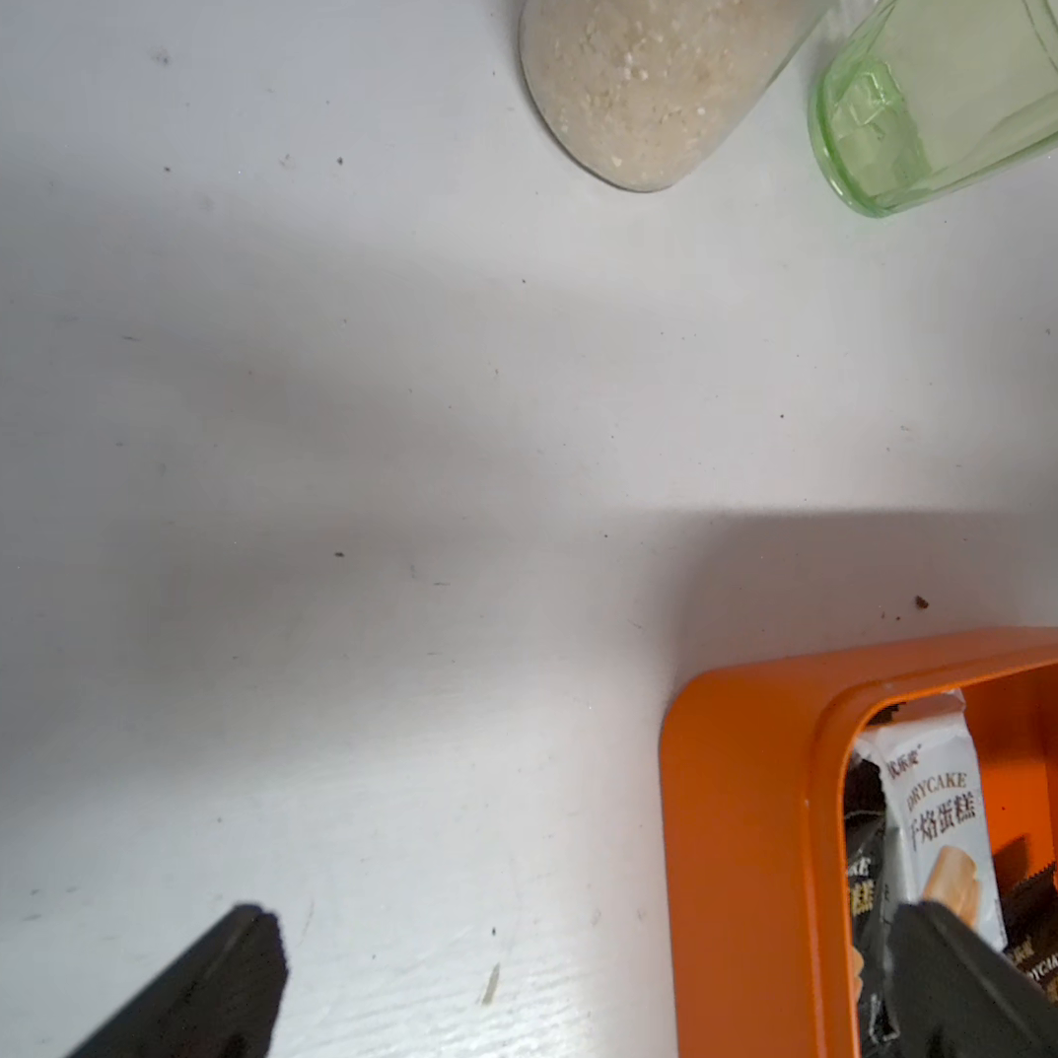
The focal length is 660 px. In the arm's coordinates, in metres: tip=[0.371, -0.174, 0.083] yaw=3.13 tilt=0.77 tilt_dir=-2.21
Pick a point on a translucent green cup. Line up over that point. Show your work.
Translucent green cup: pixel (986, 66)
Going straight down, the gripper lands at: (444, 820)
Gap right in the image ≈ 0.127 m
Gap up in the image ≈ 0.185 m
Image right, in the arm's axes = (cos(yaw), sin(yaw)) = (cos(3.13), sin(3.13)) = (-1.000, 0.012)
Image up, in the arm's axes = (-sin(yaw), cos(yaw)) = (-0.012, -1.000)
Move = gap right * image right + gap up * image up = 0.127 * (-1.000, 0.012) + 0.185 * (-0.012, -1.000) = (-0.129, -0.183) m
Target = tip + move = (0.371, -0.174) + (-0.129, -0.183) = (0.242, -0.357) m
Length of the move = sqrt((-0.129)^2 + (-0.183)^2) = 0.224 m
Lined up already (within 0.02 m)? 0.224 >= 0.02, so no
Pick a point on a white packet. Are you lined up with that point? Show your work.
White packet: pixel (920, 748)
Going straight down, the gripper lands at: (444, 820)
Gap right in the image ≈ 0.123 m
Gap up in the image ≈ 0.011 m
Image right, in the arm's axes = (cos(yaw), sin(yaw)) = (cos(3.13), sin(3.13)) = (-1.000, 0.012)
Image up, in the arm's axes = (-sin(yaw), cos(yaw)) = (-0.012, -1.000)
Move = gap right * image right + gap up * image up = 0.123 * (-1.000, 0.012) + 0.011 * (-0.012, -1.000) = (-0.123, -0.010) m
Target = tip + move = (0.371, -0.174) + (-0.123, -0.010) = (0.248, -0.184) m
Length of the move = sqrt((-0.123)^2 + (-0.010)^2) = 0.123 m
Lined up (within 0.02 m)? 0.123 >= 0.02, so no
